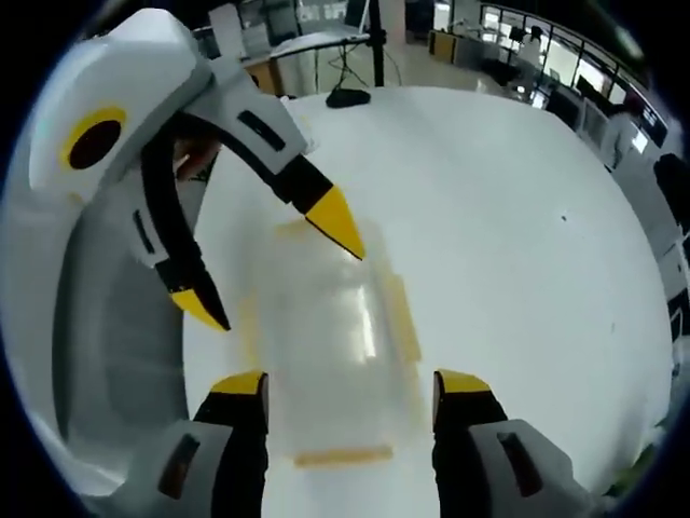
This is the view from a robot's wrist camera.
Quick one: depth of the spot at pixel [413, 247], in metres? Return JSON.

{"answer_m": 0.245}

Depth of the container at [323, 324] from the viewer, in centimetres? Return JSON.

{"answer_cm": 21.6}

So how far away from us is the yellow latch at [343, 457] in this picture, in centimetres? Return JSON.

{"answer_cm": 15.7}

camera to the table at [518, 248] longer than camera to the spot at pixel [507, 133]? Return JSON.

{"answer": false}

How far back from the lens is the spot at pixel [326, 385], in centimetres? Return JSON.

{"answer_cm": 19.0}

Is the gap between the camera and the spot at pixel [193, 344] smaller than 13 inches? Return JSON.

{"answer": true}

